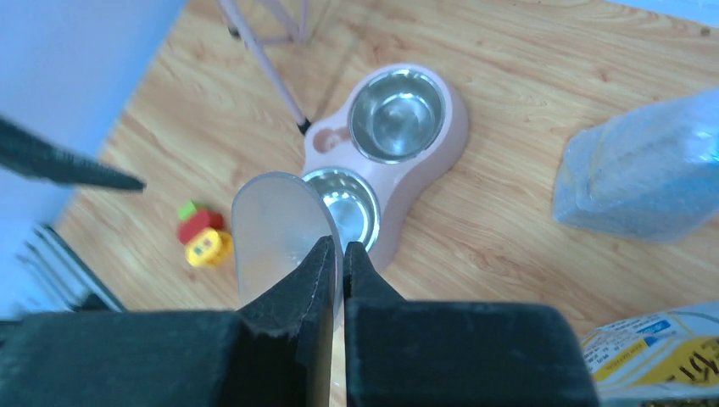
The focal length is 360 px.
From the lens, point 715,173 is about 20.9 cm away.
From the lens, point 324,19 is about 57.1 cm away.
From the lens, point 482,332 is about 3.2 cm away.
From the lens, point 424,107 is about 45.8 cm away.
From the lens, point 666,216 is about 28.1 cm away.
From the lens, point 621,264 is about 37.5 cm away.
